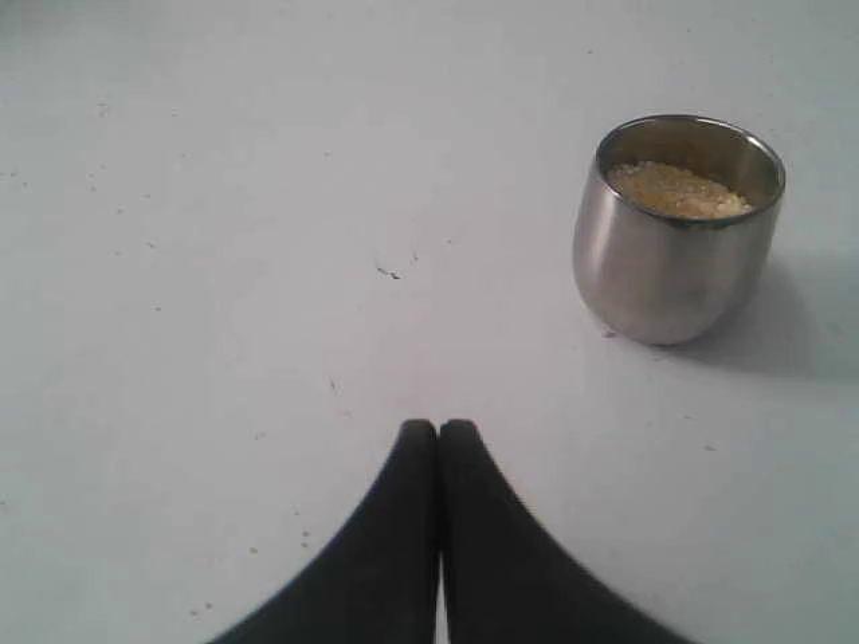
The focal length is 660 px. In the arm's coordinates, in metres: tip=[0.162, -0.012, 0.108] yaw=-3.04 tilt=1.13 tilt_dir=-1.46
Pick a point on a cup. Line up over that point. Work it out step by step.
Cup: at (675, 230)
Where the gripper would land: below the picture
Gap right in the picture ≈ 0.081 m
Gap up in the picture ≈ 0.109 m
Picture right, in the arm's axes = (cos(yaw), sin(yaw)) = (cos(-3.04), sin(-3.04)) = (-0.995, -0.101)
Picture up, in the arm's axes = (-sin(yaw), cos(yaw)) = (0.101, -0.995)
Move = gap right × picture right + gap up × picture up = 0.081 × (-0.995, -0.101) + 0.109 × (0.101, -0.995) = (-0.070, -0.117) m
New position = tip + move = (0.162, -0.012) + (-0.070, -0.117) = (0.092, -0.129) m
Length of the move = √((-0.070)² + (-0.117)²) = 0.136 m
Already lined up (within 0.02 m)? 0.136 ≥ 0.02, so no
